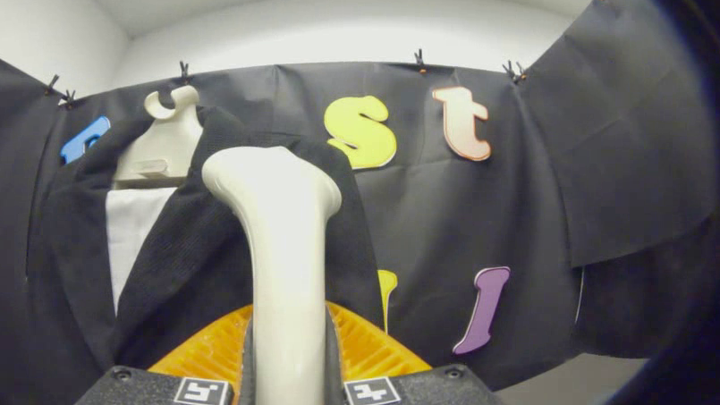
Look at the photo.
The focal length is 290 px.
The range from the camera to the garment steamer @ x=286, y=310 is 102 millimetres.
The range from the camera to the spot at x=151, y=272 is 172 millimetres.
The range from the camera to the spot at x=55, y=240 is 152 millimetres.
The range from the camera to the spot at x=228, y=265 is 203 millimetres.
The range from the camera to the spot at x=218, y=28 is 1238 millimetres.
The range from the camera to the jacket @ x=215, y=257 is 199 millimetres.
